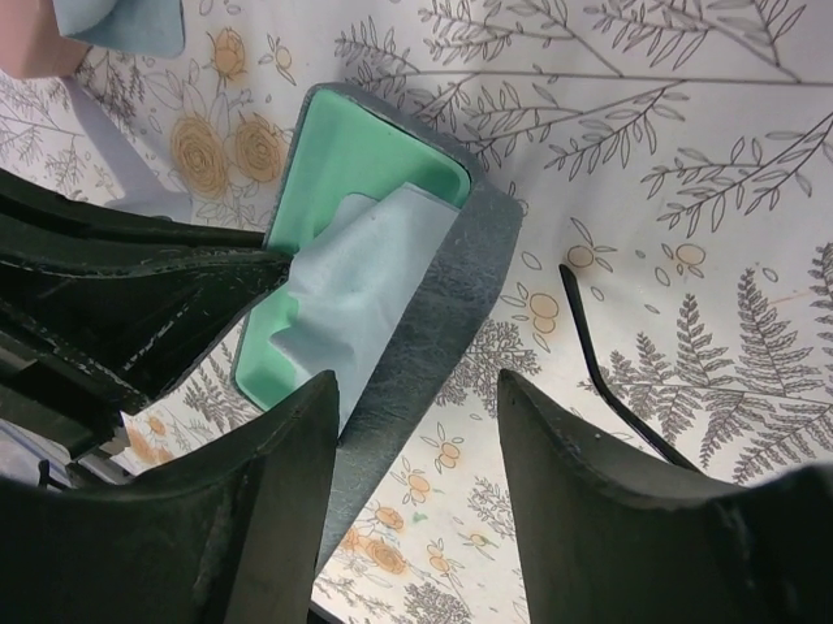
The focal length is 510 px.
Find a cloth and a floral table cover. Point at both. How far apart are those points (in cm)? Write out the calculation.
Cloth: at (134, 26), depth ≈ 22.6 cm
Floral table cover: at (655, 130), depth ≈ 14.7 cm
Offset in the image plane ≈ 21.1 cm
Depth offset = 22.6 − 14.7 = 7.9 cm
Total distance = √(offset in the image plane² + depth offset²) = √(21.1² + 7.9²) = 22.5 cm
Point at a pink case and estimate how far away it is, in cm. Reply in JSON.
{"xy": [33, 48], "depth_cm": 22.7}
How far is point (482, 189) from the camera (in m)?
0.155
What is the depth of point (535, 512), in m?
0.100
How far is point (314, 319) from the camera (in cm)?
21.1
